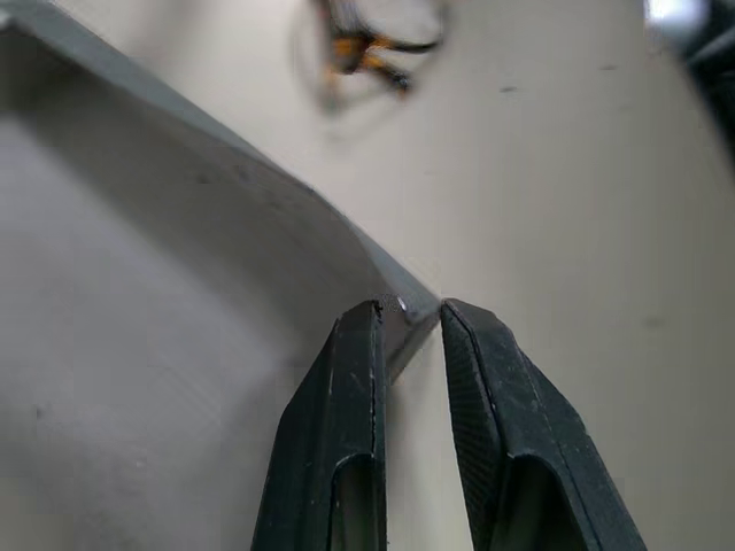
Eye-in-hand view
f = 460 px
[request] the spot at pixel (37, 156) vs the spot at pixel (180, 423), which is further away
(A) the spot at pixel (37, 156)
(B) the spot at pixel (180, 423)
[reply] A
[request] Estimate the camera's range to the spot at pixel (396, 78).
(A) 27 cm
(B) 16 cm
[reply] B
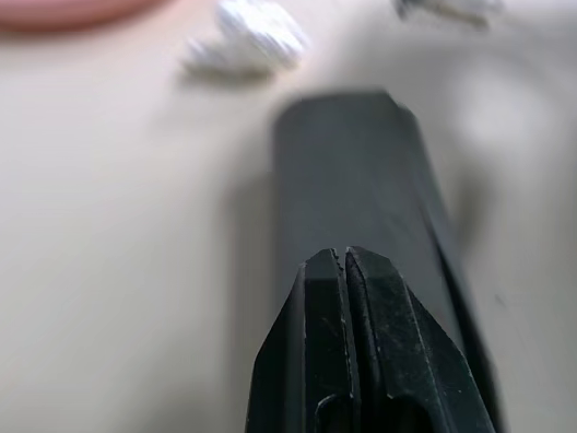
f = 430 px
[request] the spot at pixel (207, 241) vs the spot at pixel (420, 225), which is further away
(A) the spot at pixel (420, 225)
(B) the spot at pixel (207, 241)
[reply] B
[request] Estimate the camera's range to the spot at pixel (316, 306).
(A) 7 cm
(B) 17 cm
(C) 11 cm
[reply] A
